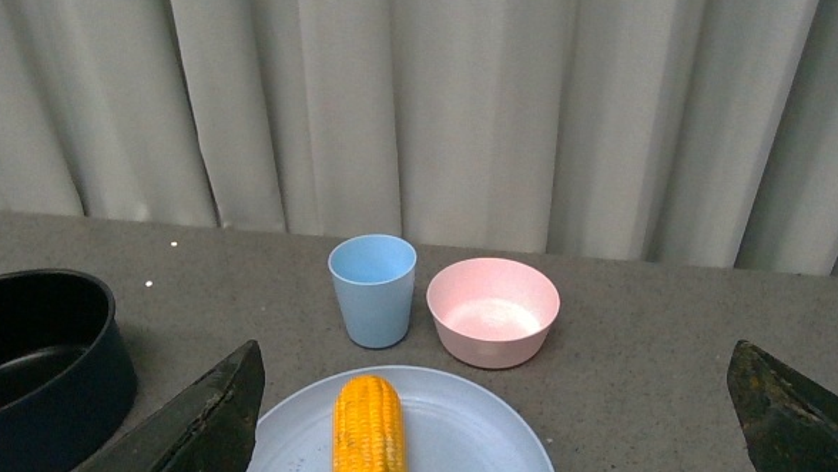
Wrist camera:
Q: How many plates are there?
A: There is one plate.
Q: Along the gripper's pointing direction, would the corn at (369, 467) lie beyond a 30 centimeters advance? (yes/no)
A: no
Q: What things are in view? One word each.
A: Corn, plate, cup, bowl, pot, curtain, table, gripper
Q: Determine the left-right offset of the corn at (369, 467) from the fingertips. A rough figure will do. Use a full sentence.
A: With respect to the gripper tips, the lateral displacement of the corn at (369, 467) is 5 centimeters to the left.
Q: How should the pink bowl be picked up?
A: Grip it gently by the rim, with one finger inside and one outside.
